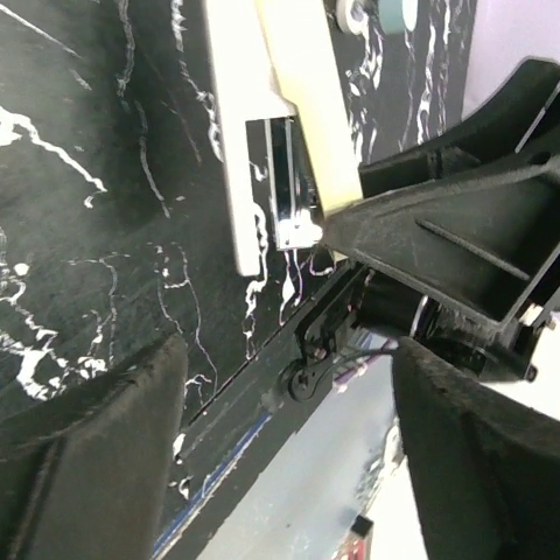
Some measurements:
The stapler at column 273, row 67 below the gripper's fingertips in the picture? no
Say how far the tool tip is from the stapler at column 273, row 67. about 9.2 cm
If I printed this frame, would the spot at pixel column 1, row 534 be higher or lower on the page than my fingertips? lower
